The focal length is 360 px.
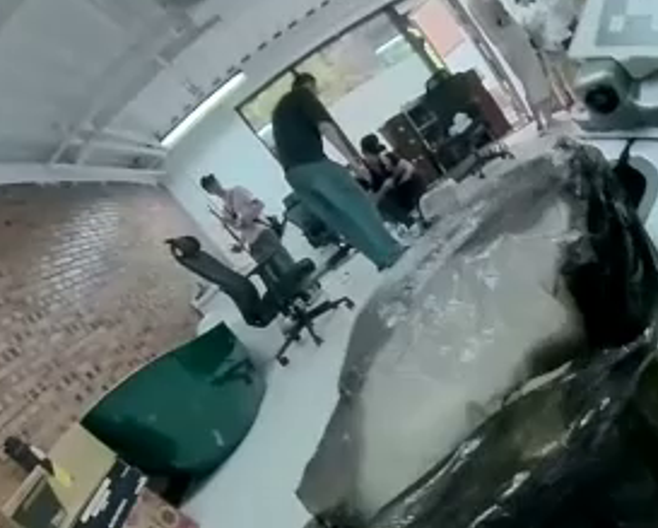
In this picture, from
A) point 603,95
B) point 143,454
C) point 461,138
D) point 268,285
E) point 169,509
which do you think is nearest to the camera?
point 603,95

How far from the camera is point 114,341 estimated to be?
2468 mm

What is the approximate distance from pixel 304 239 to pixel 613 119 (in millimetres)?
5017

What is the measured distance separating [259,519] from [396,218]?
2.702 meters

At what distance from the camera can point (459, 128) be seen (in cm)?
386.9

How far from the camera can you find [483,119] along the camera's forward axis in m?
3.872

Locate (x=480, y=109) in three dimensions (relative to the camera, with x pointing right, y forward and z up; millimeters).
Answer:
(1566, 3864, 1777)

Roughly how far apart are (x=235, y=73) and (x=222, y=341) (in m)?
3.775

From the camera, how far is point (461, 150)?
13.441 feet

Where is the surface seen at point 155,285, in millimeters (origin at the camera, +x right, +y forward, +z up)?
(-1622, 3435, -142)

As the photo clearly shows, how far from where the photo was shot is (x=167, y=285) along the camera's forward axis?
11.807ft

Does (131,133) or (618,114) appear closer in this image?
(618,114)

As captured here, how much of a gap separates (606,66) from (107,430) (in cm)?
198.7

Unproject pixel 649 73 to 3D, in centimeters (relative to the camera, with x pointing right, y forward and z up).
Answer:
(13.9, 13.1, 10.2)

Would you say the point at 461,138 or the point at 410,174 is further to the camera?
the point at 461,138

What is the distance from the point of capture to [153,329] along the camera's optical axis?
2925 millimetres

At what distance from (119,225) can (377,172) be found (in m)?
2.543

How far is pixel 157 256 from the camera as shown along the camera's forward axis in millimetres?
3855

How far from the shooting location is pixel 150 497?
1300mm

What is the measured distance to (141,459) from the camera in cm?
166.4

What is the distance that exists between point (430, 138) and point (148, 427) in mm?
3995

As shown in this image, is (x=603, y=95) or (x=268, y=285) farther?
(x=268, y=285)

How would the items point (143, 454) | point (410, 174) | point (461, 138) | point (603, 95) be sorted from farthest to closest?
point (461, 138), point (410, 174), point (143, 454), point (603, 95)
